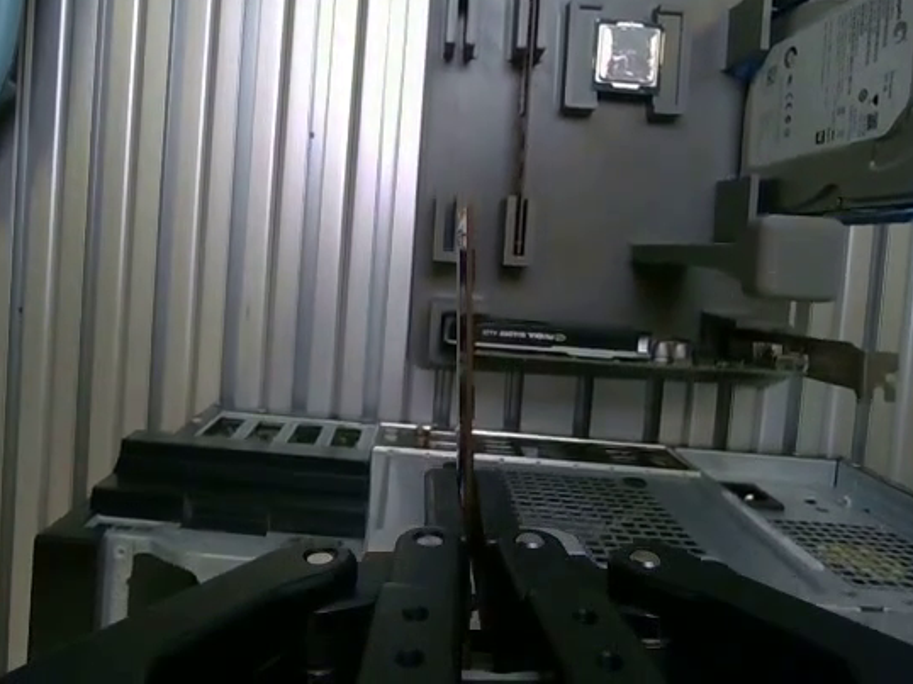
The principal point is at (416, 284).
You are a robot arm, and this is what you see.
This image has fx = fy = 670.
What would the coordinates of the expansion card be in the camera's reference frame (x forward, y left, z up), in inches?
(11.5, -3.8, -1.1)
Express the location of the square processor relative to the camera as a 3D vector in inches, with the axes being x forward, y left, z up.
(13.5, -4.3, 4.6)
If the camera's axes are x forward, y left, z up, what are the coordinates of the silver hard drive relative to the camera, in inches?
(10.7, -7.0, 3.4)
